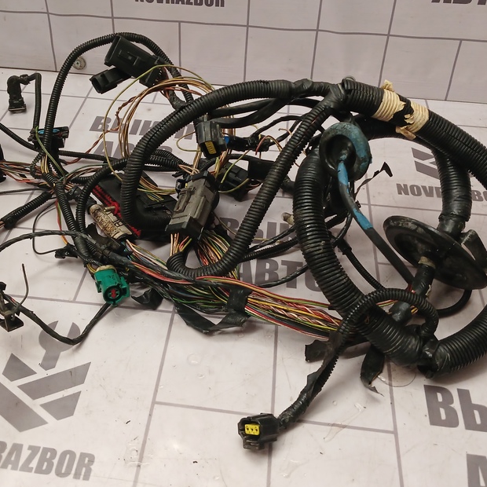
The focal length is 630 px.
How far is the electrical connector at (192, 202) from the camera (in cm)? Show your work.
Edge pixels: (210, 173), (181, 234)
True span ≈ 7.2 cm
Apparent span = √((210 - 181)² + (234 - 173)²) = 68 px
Depth = focal length · true span / apparent span = 630 · 7.2 / 68 = 66.7 cm
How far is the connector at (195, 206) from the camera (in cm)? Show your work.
Edge pixels: (210, 173), (181, 234)
True span ≈ 7.2 cm
Apparent span = √((210 - 181)² + (234 - 173)²) = 68 px
Depth = focal length · true span / apparent span = 630 · 7.2 / 68 = 66.7 cm
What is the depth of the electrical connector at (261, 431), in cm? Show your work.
Edge pixels: (237, 430), (279, 430)
True span ≈ 3.2 cm
Apparent span = 279 - 237 = 42 px
Depth = focal length · true span / apparent span = 630 · 3.2 / 42 = 48.0 cm
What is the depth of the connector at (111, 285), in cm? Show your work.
Edge pixels: (99, 267), (121, 301)
True span ≈ 3.9 cm
Apparent span = √((121 - 99)² + (301 - 267)²) = 40 px
Depth = focal length · true span / apparent span = 630 · 3.9 / 40 = 61.4 cm
